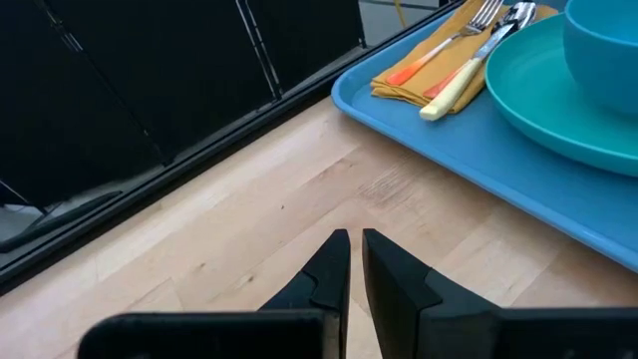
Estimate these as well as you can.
If the image is split into two equal columns numbered 0 and 1 from the right, which holds the yellow handle at (444, 101), column 0 or column 1?
column 0
Turning the camera which way, right or left, would fail to move the yellow handle at (444, 101) toward the centre of the frame?
left
If this photo were cropped to just its left half, would most of the yellow-orange napkin at (451, 59) survive the crop?
no
